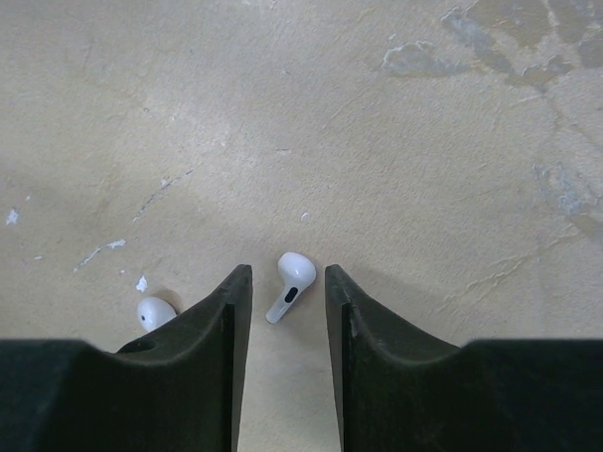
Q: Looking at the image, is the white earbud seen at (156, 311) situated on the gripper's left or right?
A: Left.
